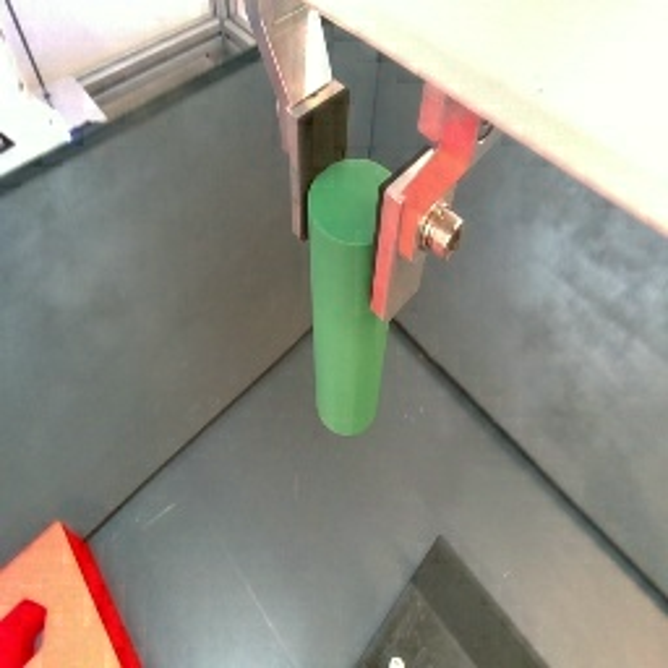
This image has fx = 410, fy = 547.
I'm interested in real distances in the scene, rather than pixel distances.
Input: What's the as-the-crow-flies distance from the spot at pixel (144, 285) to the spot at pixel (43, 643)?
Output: 215 millimeters
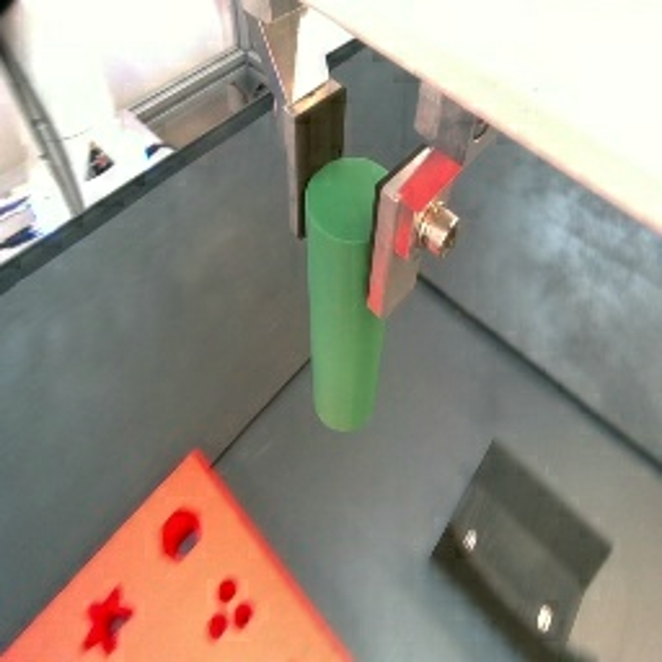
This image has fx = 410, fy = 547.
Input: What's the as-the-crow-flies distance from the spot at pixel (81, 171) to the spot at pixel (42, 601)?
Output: 348 millimeters
